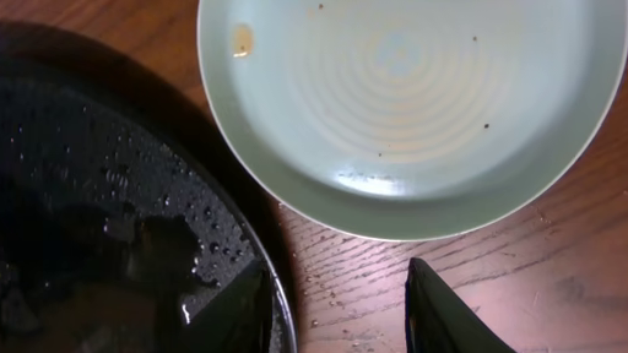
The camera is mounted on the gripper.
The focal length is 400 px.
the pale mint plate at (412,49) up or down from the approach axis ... up
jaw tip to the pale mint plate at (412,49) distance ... 13.8 centimeters
